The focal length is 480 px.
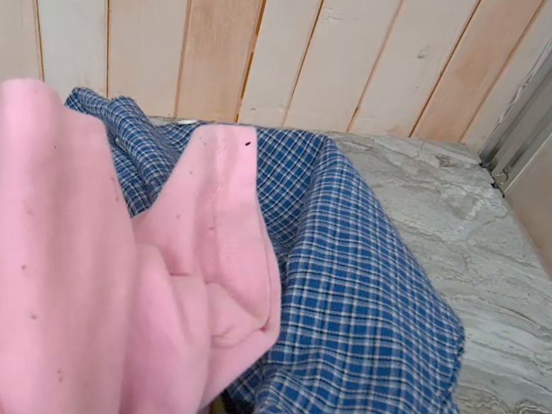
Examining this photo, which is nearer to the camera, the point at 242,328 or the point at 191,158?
the point at 242,328

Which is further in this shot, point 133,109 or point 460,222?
point 460,222

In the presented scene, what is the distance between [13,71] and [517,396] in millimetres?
484

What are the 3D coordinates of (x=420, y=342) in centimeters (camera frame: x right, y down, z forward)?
(5.0, 4.8, 19.1)

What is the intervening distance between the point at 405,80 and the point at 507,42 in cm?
8.7

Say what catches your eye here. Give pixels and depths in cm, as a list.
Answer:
- blue checked shirt [348, 335]: 18.3 cm

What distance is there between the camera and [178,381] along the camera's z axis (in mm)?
136

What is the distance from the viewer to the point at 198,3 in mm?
441

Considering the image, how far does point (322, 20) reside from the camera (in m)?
0.48

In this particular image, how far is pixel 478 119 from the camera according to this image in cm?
57.6

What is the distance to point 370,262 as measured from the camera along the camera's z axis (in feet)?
0.68

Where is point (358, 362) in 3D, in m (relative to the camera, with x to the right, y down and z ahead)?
(0.027, 0.052, 0.176)

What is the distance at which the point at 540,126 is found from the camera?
0.56m

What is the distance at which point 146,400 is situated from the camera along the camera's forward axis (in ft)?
0.43

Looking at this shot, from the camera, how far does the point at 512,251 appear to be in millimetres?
458

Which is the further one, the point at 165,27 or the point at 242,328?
the point at 165,27

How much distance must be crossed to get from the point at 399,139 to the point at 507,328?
209 millimetres

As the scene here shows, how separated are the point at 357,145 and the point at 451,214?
0.10 m
